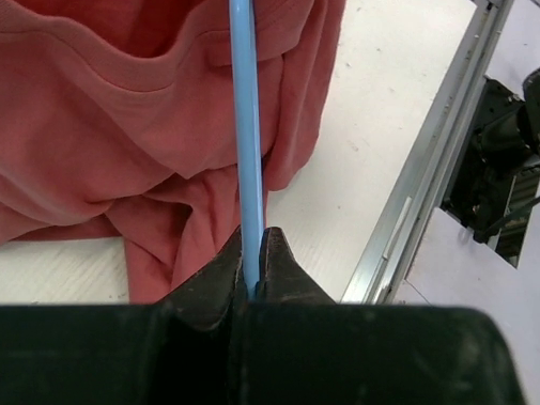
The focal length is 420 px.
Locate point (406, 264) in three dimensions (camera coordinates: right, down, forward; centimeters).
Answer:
(13.1, 5.9, 40.0)

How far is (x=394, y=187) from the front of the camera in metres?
0.424

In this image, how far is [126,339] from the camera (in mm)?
34

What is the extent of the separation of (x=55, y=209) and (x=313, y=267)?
21.1 centimetres

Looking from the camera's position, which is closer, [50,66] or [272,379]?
[272,379]

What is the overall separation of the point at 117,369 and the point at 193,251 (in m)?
0.258

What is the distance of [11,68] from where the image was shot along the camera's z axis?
16.9 centimetres

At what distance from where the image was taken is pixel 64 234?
307mm

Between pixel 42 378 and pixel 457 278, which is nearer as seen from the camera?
pixel 42 378

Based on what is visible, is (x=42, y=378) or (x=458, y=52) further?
(x=458, y=52)

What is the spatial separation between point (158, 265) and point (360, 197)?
0.203 metres

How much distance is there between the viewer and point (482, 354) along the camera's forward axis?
32 mm

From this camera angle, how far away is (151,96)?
192mm

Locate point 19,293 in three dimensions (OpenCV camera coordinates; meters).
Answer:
(-0.172, 0.062, 0.291)

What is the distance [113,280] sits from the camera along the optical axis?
1.027 feet

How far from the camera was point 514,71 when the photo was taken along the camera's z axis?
1.766 feet

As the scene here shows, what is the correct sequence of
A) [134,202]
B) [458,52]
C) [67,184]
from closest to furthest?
[67,184] < [134,202] < [458,52]

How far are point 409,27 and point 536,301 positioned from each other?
0.345 m

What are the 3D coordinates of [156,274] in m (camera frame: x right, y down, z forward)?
(-0.080, 0.051, 0.300)

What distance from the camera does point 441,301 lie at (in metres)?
0.402

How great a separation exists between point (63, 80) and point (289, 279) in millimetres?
147

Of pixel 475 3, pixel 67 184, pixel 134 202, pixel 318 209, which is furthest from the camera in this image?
pixel 475 3

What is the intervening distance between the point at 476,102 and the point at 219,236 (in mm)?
375
